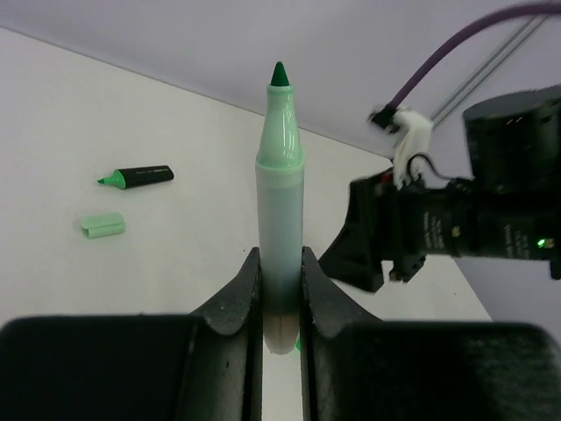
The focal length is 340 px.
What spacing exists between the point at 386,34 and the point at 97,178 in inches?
24.46

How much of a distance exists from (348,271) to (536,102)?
19.3 centimetres

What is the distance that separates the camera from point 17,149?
0.381 meters

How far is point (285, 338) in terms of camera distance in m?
0.129

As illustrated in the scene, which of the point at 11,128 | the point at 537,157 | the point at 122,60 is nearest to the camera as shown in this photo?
the point at 537,157

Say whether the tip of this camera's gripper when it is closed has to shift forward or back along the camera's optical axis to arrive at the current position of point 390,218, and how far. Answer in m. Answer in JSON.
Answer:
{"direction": "forward", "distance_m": 0.136}

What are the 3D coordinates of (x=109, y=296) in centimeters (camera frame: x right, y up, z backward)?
(-17.2, -8.2, -33.2)

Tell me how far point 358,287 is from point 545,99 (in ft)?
0.656

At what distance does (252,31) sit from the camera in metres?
0.626

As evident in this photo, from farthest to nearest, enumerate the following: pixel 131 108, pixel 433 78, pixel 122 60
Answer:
pixel 433 78
pixel 122 60
pixel 131 108

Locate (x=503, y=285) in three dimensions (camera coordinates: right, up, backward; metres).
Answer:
(0.492, -0.165, -0.767)

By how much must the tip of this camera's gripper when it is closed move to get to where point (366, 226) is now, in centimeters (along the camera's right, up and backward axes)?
(7.0, 0.6, -13.8)

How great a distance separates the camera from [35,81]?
46.1cm

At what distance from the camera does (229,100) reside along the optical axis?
0.728m

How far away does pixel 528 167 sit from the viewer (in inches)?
8.39

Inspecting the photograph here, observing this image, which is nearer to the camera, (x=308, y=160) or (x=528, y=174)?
(x=528, y=174)

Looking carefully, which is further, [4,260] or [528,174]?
[4,260]

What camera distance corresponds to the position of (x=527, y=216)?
0.765 ft

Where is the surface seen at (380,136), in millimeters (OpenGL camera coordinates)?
(263, 209, -946)

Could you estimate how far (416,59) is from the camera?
779 millimetres

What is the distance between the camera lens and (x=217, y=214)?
48.3cm

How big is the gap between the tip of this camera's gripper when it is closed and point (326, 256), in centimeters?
19.6

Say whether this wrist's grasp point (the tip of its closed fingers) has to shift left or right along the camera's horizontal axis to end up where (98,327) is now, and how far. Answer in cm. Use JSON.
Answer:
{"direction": "left", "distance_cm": 1.7}

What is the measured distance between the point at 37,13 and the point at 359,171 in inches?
26.36

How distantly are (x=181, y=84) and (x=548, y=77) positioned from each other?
785mm

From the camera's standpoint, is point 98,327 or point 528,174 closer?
point 98,327

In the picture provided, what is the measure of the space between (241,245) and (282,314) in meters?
0.351
